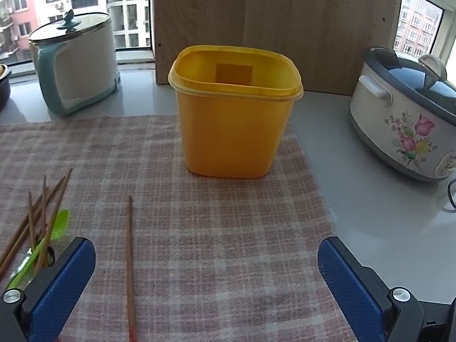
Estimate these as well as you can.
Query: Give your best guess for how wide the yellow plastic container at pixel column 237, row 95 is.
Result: 12.0 cm.
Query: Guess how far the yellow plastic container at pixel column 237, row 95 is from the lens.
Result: 24.9 cm.
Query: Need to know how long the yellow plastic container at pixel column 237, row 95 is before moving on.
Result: 17.3 cm.
